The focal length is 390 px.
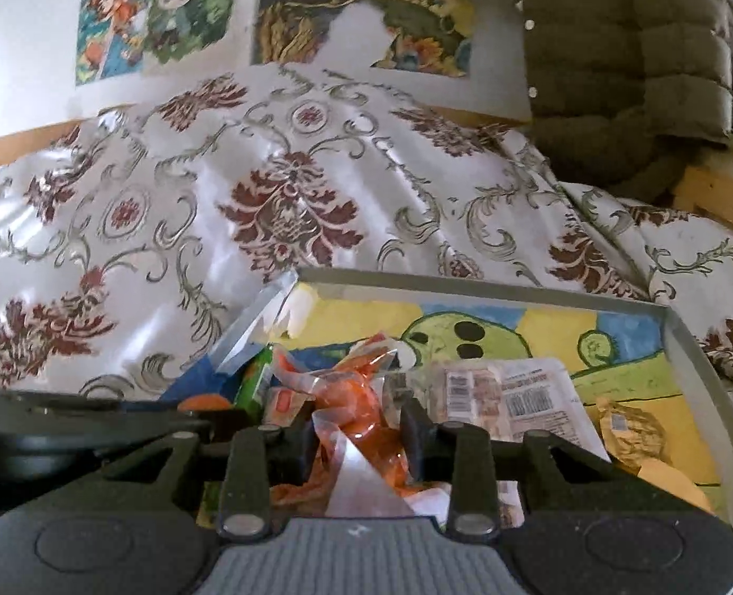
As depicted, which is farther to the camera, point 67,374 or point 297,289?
point 297,289

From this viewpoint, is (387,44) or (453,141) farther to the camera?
(387,44)

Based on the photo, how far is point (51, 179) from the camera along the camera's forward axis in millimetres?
419

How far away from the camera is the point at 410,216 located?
41.7 centimetres

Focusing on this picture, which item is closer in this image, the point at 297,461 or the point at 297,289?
the point at 297,461

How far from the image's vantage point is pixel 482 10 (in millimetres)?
740

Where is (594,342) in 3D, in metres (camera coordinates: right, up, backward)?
(0.184, -0.034, -0.277)

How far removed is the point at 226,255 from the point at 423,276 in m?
0.190

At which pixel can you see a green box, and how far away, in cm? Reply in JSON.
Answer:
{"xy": [257, 380], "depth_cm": 24.0}

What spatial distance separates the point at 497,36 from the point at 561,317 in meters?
0.829

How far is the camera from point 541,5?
0.505 m

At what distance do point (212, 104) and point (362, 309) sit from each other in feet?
1.363

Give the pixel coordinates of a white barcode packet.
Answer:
[509, 398]

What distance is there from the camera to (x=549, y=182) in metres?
0.525

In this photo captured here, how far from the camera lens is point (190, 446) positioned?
0.078m

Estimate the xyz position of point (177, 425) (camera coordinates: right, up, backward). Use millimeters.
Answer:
(-59, -40, -108)

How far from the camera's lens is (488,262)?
39.0 cm

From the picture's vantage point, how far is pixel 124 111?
590mm

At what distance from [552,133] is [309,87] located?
16.25 inches

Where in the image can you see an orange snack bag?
(355, 403)
